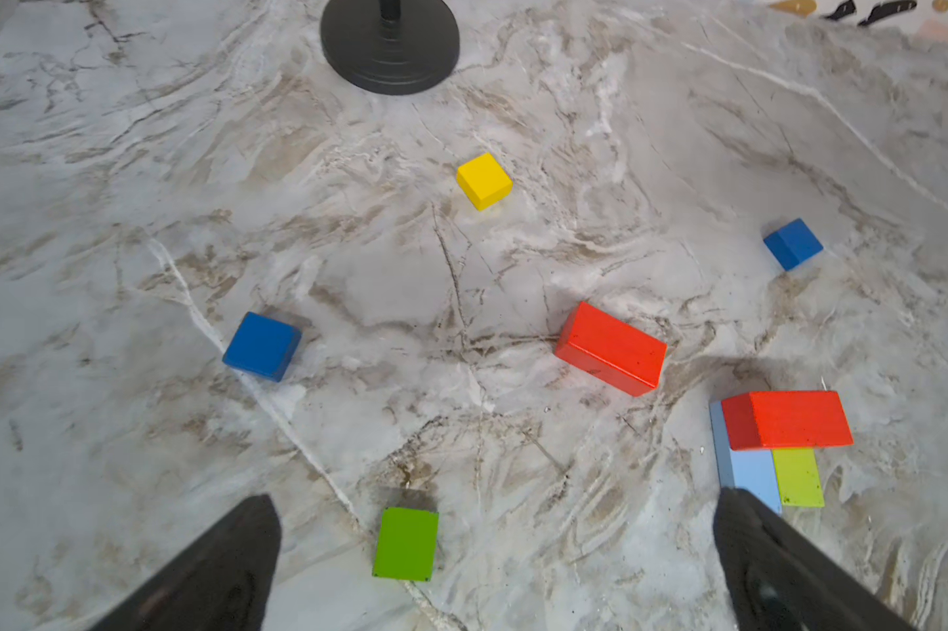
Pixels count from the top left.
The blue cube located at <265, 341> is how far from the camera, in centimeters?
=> around 25.6 cm
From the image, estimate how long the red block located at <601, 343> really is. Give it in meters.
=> around 0.064 m
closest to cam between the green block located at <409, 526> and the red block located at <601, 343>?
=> the green block
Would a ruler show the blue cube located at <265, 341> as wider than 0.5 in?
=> yes
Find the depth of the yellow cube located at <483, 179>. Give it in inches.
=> around 12.7 in
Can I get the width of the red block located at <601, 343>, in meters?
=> around 0.036 m
